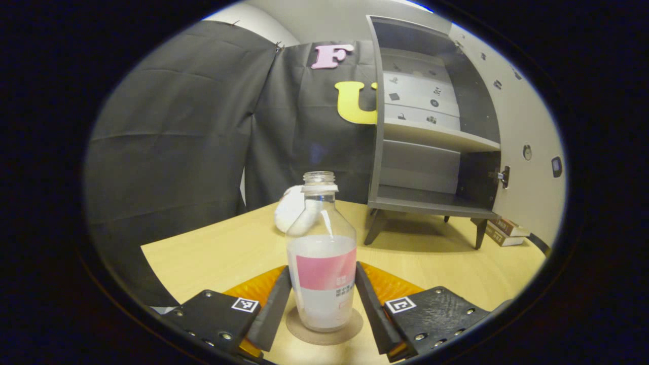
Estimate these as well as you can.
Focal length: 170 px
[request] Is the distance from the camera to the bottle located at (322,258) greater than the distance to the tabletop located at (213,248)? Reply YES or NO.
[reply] NO
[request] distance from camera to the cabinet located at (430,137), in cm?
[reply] The depth is 38.3cm.
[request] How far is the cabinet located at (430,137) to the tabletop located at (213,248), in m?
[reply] About 0.701m.
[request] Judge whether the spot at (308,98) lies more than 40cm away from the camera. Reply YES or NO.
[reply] YES
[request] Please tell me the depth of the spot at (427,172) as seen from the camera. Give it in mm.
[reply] Roughly 564mm.
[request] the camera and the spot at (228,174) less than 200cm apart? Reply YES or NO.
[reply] YES
